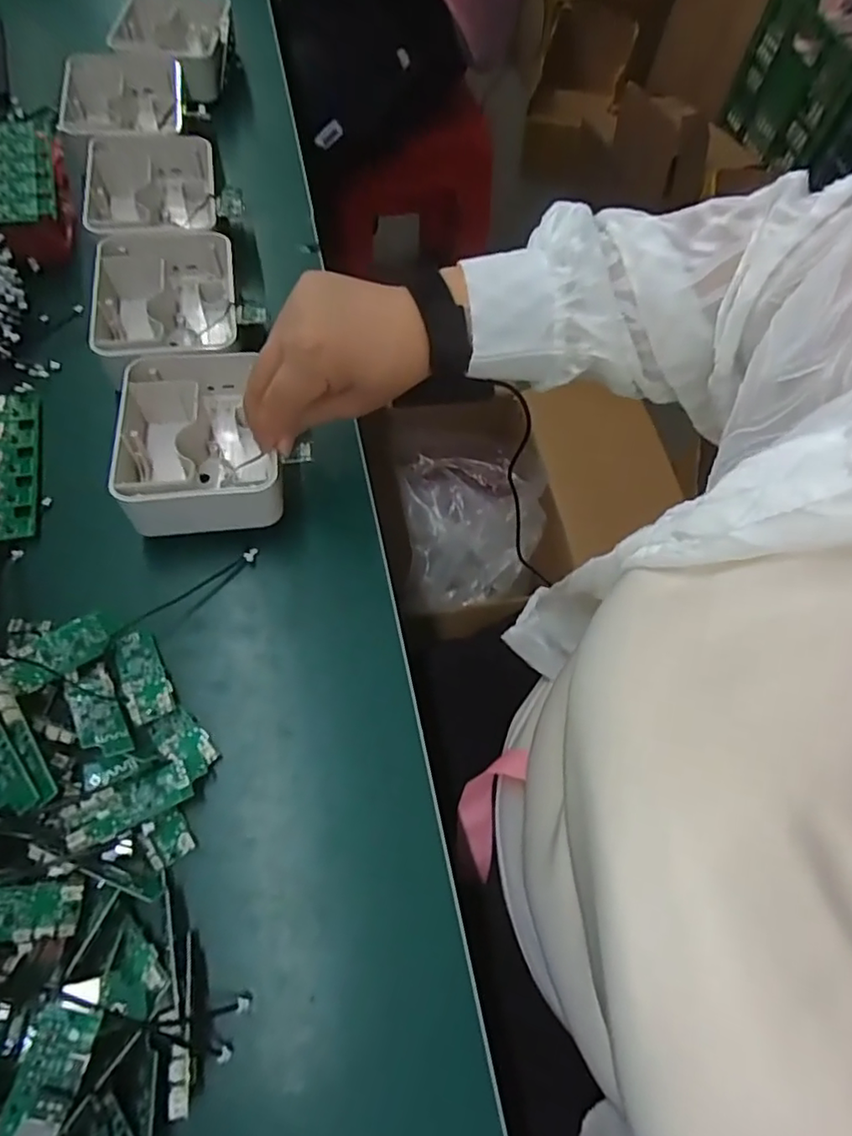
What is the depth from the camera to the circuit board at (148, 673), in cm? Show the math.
Edges: (123, 635), (158, 720)
Physical span parallel to the image plane ≈ 5.4 cm
Span in the image = sqrt((158 - 123)^2 + (720 - 635)^2) = 92 px
Focal length ≈ 600 px
Distance = focal length * physical span / span in the image = 600 * 5.4 / 92 = 35.2 cm
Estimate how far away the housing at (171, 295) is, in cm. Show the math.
Edges: (91, 300), (235, 299)
Physical span parallel to the image plane ≈ 11.1 cm
Span in the image = sqrt((235 - 91)^2 + (300 - 299)^2) = 144 px
Distance = focal length * physical span / span in the image = 600 * 11.1 / 144 = 46.2 cm
